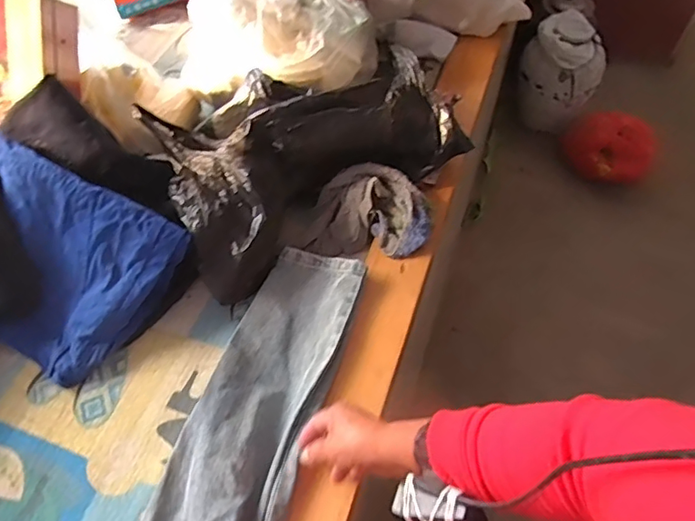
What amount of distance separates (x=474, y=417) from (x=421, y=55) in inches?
34.75

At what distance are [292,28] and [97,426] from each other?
71.8 centimetres

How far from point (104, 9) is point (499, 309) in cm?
141.8

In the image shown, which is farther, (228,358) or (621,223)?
(621,223)

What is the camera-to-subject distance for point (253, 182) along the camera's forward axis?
0.767 metres

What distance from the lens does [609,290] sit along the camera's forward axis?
5.586 ft

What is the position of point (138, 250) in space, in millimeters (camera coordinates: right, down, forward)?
(-282, -13, 704)

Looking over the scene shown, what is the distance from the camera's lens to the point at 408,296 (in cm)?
78.3

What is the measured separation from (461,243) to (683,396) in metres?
0.748

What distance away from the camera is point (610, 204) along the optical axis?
71.09 inches

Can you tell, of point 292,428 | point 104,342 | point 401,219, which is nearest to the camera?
point 292,428

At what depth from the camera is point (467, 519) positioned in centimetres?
42.6

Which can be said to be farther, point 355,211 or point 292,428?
point 355,211

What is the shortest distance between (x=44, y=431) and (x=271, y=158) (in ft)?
1.612

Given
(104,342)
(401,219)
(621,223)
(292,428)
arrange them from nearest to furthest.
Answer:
(292,428) → (104,342) → (401,219) → (621,223)

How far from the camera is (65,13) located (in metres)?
0.777

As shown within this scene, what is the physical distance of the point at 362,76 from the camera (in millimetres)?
1033

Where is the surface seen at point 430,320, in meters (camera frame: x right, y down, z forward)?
(0.256, 0.189, 1.688)

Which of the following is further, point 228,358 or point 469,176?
point 469,176

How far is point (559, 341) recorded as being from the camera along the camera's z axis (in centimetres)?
168.3

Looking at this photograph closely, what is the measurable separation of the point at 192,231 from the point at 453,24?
0.723 metres

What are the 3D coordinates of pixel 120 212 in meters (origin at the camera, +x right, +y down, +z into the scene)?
(-0.302, -0.064, 0.692)

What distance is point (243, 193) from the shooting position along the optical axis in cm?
76.2
